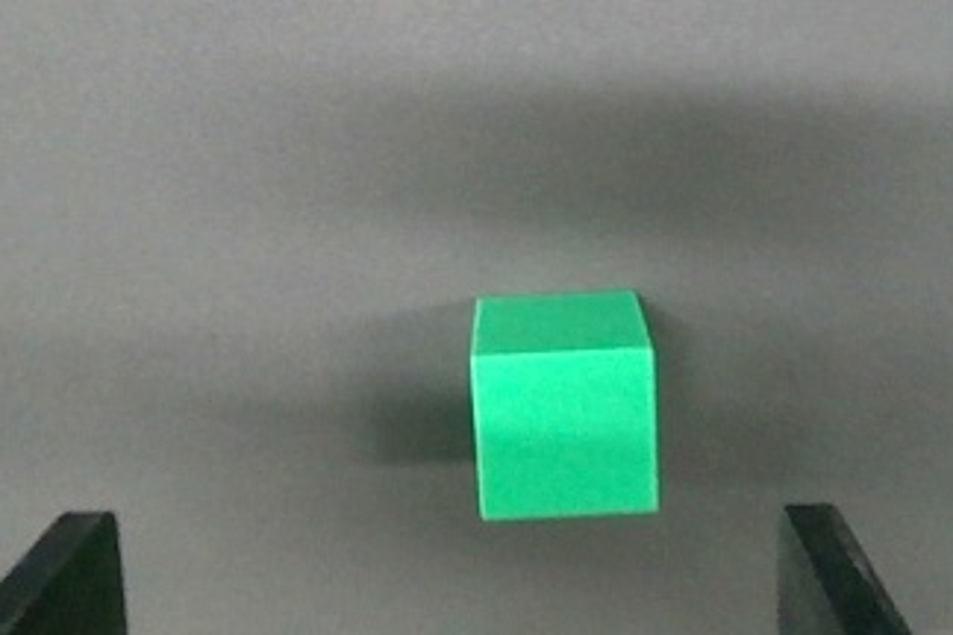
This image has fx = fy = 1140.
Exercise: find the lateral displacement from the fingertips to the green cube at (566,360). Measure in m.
right 0.018 m
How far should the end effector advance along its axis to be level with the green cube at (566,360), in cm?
5.3 cm
